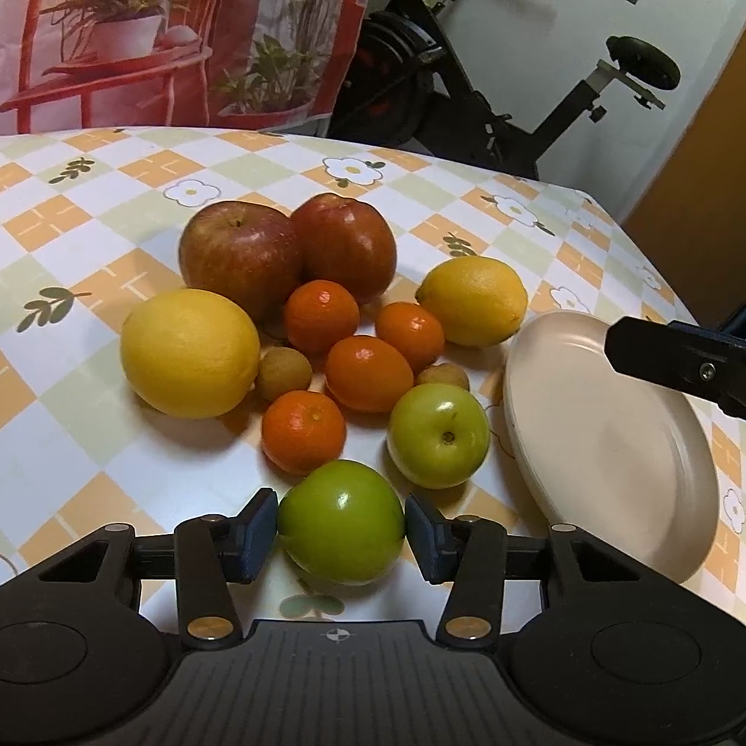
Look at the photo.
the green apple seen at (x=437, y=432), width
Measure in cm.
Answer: 4.5 cm
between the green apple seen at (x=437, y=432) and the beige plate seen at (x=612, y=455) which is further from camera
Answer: the beige plate
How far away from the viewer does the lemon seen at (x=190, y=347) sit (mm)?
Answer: 162 mm
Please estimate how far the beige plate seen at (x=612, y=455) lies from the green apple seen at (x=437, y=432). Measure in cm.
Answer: 15.3 cm
